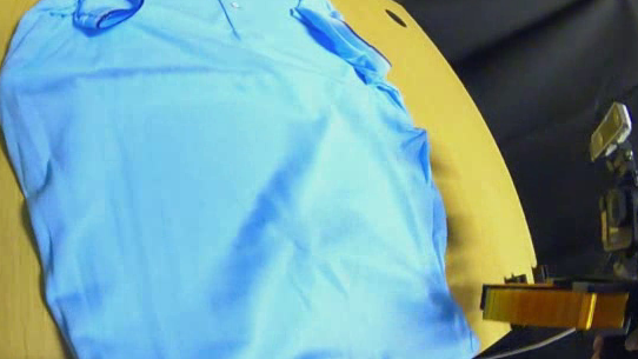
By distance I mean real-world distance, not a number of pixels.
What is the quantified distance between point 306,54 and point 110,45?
0.631ft

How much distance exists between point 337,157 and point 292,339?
14.9cm

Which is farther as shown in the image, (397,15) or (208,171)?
(397,15)

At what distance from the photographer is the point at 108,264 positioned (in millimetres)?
133

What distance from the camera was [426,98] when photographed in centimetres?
52.4

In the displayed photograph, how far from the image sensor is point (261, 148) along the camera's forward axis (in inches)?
9.02

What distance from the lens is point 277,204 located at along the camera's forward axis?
0.700ft

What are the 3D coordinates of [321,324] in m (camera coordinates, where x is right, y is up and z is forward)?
(0.006, -0.088, 0.196)

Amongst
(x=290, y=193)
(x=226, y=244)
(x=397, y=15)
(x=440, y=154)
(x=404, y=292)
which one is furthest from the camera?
(x=397, y=15)

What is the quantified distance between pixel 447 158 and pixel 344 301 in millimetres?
306

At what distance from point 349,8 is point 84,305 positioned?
1.926 feet

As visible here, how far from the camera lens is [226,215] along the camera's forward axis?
187 millimetres

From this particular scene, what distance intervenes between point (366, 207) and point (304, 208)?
6.3 centimetres

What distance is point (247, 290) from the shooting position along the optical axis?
171mm

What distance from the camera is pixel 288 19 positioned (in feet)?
1.250

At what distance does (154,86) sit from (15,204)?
114 mm

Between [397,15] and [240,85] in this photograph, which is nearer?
[240,85]

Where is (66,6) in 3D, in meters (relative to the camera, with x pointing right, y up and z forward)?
(-0.148, 0.142, 0.187)

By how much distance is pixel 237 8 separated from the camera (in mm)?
331

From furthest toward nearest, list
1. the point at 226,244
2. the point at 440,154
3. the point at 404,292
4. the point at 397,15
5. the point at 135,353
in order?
the point at 397,15 > the point at 440,154 > the point at 404,292 > the point at 226,244 > the point at 135,353

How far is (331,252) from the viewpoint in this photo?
0.225 meters

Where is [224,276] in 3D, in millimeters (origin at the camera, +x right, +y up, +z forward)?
(-43, -51, 167)
